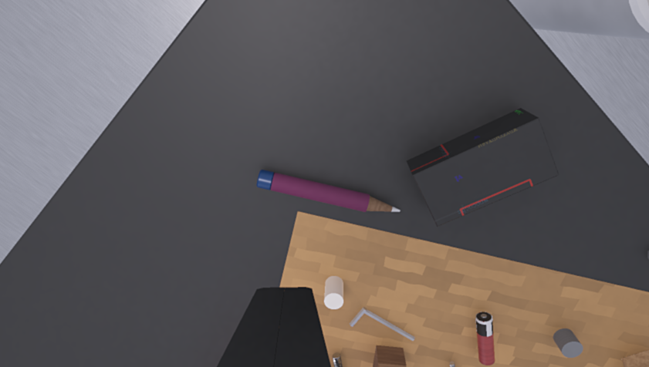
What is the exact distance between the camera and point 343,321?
16.13 inches

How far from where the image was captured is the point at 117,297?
16.11 inches

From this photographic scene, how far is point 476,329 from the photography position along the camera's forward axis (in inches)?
15.75

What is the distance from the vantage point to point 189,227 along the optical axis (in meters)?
0.379

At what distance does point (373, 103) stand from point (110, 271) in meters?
0.277

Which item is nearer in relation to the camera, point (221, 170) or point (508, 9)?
point (508, 9)

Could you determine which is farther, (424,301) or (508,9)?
(424,301)

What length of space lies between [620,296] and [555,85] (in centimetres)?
20.5

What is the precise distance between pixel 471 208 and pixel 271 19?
0.201m

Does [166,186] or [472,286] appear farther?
[472,286]

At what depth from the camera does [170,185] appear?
366mm

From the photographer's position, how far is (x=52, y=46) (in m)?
1.196

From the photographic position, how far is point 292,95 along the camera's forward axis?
33.5 cm

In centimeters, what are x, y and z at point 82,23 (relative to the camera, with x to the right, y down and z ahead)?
(-64.3, -42.6, 117.1)

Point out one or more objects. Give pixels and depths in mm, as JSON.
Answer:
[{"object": "block", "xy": [389, 357], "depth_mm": 404}, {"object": "marker", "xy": [321, 192], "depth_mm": 348}, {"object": "hex key", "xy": [380, 321], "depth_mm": 403}, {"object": "battery", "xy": [485, 338], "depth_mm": 394}, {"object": "cap", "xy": [333, 292], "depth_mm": 368}]

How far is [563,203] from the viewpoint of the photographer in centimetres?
36.0

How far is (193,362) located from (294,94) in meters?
0.285

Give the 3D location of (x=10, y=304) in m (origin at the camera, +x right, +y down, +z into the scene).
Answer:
(-0.297, 0.115, 0.417)
